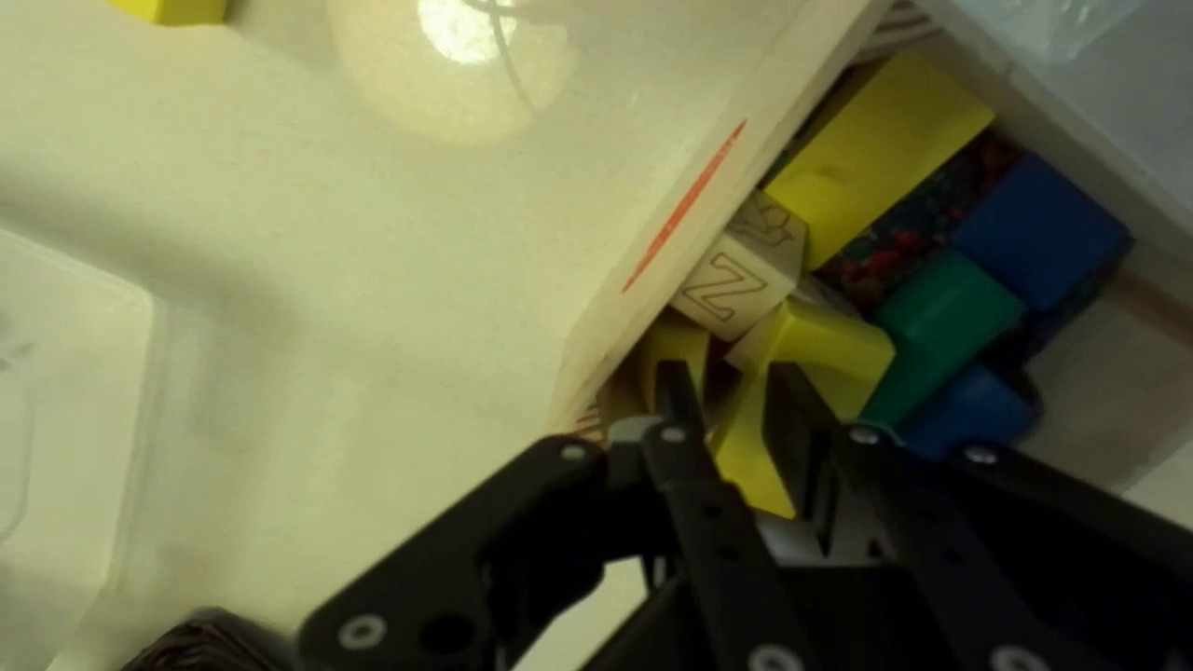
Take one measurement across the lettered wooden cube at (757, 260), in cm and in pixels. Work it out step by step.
Real span ≈ 4.2 cm
Opposite edges: (707, 329), (793, 213)
Span in pixels = sqrt((793 - 707)^2 + (329 - 213)^2) = 144 px
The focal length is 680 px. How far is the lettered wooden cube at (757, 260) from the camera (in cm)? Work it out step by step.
Distance from the camera = focal length * real span / span in pixels = 680 * 4.2 / 144 = 19.8 cm
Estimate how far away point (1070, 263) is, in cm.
19.4
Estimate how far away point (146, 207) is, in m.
0.22
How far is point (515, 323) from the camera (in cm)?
23.0
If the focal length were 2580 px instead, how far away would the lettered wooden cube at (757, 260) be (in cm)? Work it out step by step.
Distance from the camera = focal length * real span / span in pixels = 2580 * 4.2 / 144 = 75.2 cm
